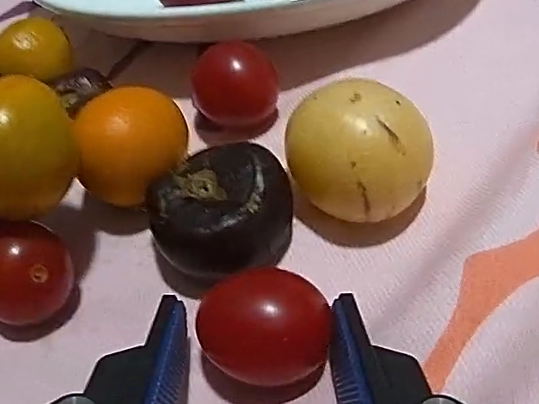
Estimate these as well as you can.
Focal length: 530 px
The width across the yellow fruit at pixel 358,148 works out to 4.0 cm.
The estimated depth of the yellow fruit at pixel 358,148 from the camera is 13.3 cm.
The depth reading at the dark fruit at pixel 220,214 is 13.3 cm.
